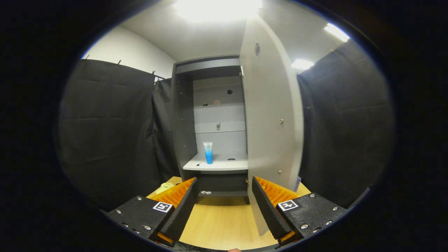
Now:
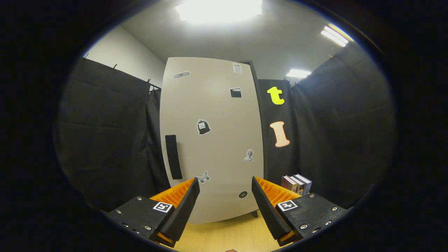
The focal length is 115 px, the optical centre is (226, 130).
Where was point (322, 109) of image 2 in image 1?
[322, 102]
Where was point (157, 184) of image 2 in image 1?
[161, 170]
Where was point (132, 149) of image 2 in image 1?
[139, 137]
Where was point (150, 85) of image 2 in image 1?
[155, 76]
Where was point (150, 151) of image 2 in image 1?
[156, 138]
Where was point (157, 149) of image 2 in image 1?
[162, 136]
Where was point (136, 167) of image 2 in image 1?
[142, 153]
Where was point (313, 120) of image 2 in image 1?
[313, 112]
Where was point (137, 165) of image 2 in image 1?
[143, 152]
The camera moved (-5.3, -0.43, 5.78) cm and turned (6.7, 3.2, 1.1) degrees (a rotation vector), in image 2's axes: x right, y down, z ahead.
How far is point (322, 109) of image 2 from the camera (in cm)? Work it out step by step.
Same point in image 1: (322, 102)
Lens distortion: too large to triangulate
Estimated depth ≈ 77.1 cm
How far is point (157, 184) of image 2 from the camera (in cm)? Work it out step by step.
Same point in image 1: (161, 170)
Lens distortion: too large to triangulate
Estimated depth ≈ 85.6 cm
